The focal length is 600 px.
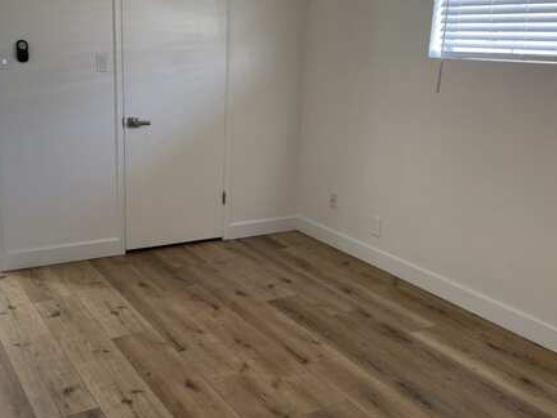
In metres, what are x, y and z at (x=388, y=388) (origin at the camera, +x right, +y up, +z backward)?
(0.50, -0.81, -2.73)

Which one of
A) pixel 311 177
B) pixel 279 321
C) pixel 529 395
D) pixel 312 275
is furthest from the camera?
pixel 311 177

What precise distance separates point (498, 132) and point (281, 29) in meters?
1.96

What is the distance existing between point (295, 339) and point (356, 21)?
88.6 inches

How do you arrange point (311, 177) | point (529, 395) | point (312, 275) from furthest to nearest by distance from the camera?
point (311, 177) > point (312, 275) > point (529, 395)

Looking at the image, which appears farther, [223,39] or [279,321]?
[223,39]

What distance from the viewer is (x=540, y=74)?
9.93 feet

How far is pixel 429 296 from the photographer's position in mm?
3760

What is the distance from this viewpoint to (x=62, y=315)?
3301 millimetres

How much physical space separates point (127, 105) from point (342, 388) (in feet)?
7.77

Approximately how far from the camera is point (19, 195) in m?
3.80

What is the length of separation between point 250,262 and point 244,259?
7 cm

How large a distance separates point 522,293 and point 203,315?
1752mm

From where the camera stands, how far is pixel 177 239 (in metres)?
4.49

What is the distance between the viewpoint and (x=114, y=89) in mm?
3937

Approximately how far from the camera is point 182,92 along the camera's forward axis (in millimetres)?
4204

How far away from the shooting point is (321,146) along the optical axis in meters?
4.63

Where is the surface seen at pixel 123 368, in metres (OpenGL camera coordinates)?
(-0.71, -0.73, -2.80)

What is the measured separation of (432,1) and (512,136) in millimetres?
978

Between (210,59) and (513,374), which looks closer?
(513,374)

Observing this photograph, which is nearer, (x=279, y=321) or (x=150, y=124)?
(x=279, y=321)

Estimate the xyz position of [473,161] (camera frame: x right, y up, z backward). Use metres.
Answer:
(1.12, 0.27, -3.43)

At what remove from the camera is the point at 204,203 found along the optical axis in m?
4.53
